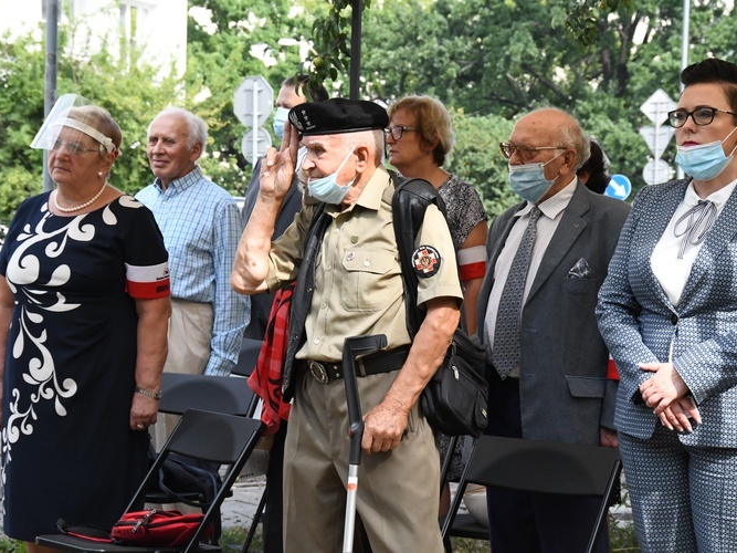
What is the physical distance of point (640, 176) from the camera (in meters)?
35.0

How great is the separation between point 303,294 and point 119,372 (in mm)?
1278

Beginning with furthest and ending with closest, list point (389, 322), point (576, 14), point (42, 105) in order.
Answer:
point (42, 105)
point (576, 14)
point (389, 322)

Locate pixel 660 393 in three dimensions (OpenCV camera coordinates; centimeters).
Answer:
(87, 35, 371)

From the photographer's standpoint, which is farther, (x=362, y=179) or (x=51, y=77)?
(x=51, y=77)

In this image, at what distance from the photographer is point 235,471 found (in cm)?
460

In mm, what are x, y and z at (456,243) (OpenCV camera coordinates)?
(364, -134, 5130)

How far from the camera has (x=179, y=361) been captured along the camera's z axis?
6.02 metres

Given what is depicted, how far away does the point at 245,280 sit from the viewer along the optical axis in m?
4.00

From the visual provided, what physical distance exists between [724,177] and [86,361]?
8.13ft

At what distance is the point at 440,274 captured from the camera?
375cm

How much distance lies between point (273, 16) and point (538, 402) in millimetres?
39088

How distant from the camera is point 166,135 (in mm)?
6263

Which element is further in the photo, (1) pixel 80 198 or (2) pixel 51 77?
(2) pixel 51 77

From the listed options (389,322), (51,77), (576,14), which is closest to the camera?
(389,322)

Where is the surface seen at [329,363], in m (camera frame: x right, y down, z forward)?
(-0.12, 0.27, 3.83)

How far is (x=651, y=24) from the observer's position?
36.5 meters

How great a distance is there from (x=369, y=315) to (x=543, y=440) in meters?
1.04

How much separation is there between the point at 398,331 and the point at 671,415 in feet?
2.79

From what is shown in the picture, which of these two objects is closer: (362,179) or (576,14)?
(362,179)

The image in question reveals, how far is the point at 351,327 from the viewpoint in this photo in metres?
3.78

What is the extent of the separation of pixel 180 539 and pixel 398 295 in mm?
1354

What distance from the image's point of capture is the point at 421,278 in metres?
3.77
